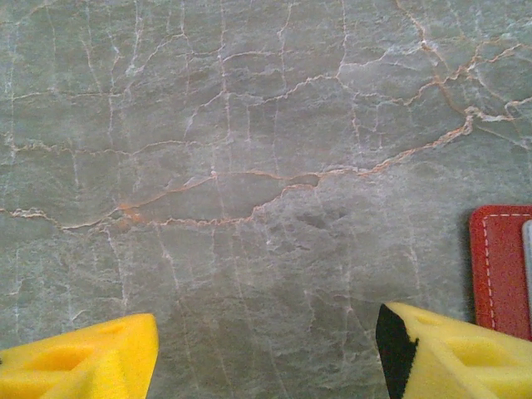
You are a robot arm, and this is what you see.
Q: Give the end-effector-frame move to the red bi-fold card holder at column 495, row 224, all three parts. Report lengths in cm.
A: Right by 6.9 centimetres, then up by 2.3 centimetres, then forward by 1.7 centimetres
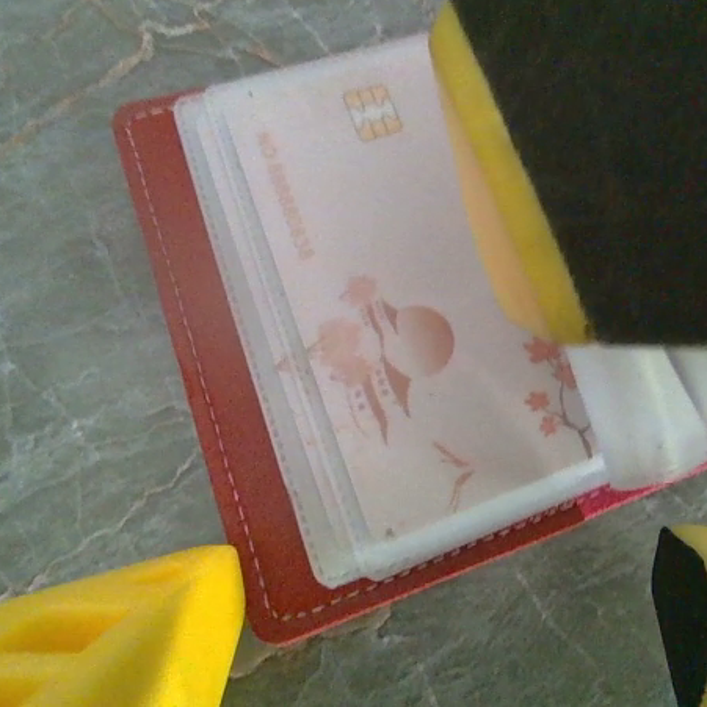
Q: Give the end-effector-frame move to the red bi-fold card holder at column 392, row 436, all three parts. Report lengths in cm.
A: Left by 0.9 centimetres, then up by 1.1 centimetres, then forward by 1.6 centimetres
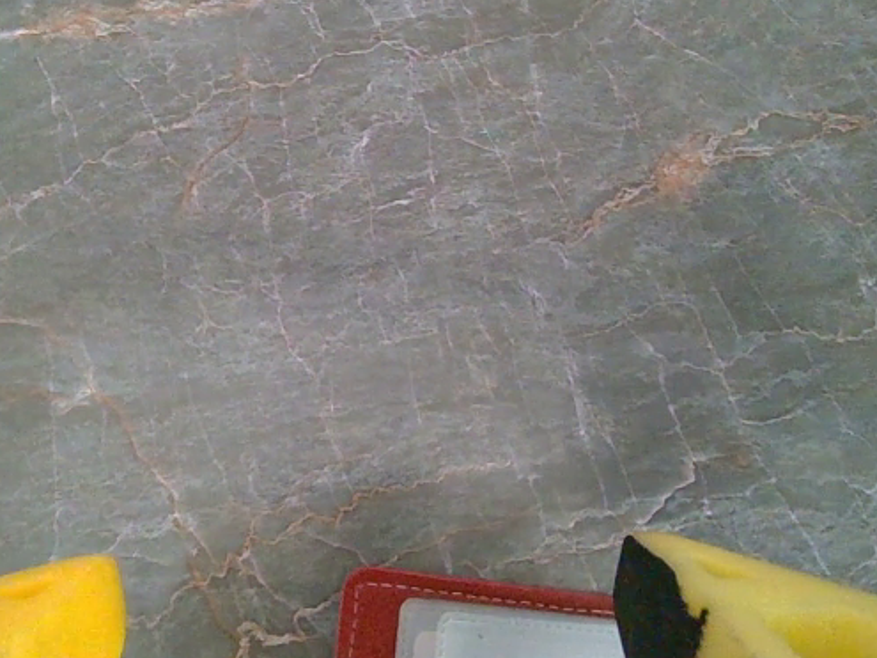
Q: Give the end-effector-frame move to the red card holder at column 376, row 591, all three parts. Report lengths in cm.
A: Right by 0.2 centimetres, then down by 4.5 centimetres, then forward by 3.8 centimetres
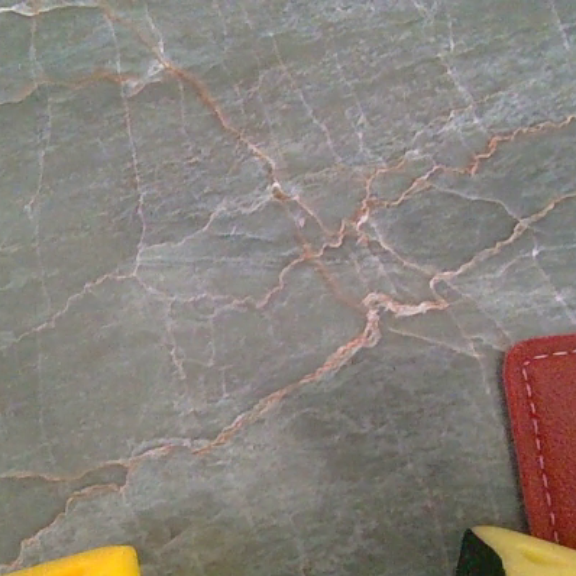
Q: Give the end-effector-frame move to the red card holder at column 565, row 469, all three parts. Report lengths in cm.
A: Right by 4.2 centimetres, then up by 1.5 centimetres, then forward by 0.4 centimetres
